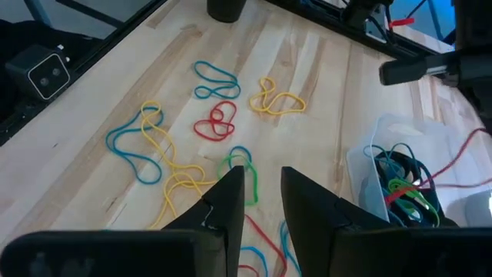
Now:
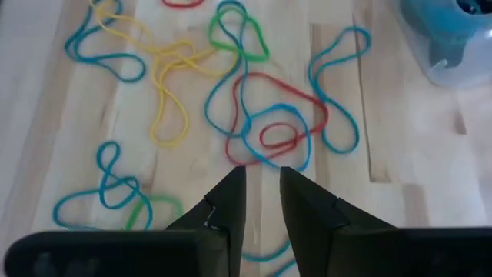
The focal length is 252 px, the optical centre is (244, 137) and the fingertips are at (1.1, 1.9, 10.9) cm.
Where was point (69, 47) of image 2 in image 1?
[110, 136]
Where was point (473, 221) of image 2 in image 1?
out of view
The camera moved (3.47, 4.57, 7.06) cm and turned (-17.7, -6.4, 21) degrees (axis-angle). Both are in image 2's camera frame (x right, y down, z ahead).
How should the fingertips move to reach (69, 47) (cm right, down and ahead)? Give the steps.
In image 1: (110, 136)
Lens distortion: small
With the camera's turn undone = (110, 136) rotated by (17.7, 6.4, -21) degrees = (136, 102)
Disparity in x = 136 - 69 = 67 px
Pixels from centre = 136 - 244 = -108 px
Depth = (focal length · move right - pixels from centre · move ahead) / disparity = (252 · 3.47 - (-108) · 7.06) / 67 = (874.44 - (-762.48)) / 67 = 1636.92 / 67 = 24.4 cm
Right of the camera ≈ -17.2 cm
Down from the camera ≈ -8.9 cm
Offset = (right, down, depth) - fingertips = (-17.2, -8.9, 24.4) - (1.1, 1.9, 10.9) = (-18.3, -10.8, 13.5) cm
Between the fingers? no
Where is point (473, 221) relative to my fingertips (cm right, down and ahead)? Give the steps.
In image 1: out of view, so can't triangulate
Estimated depth ≈ 19.1 cm
Right of the camera ≈ 17.7 cm
Down from the camera ≈ 6.5 cm
Offset = (right, down, depth) - fingertips = (17.7, 6.5, 19.1) - (1.1, 1.9, 10.9) = (16.6, 4.6, 8.2) cm
Between the fingers? no
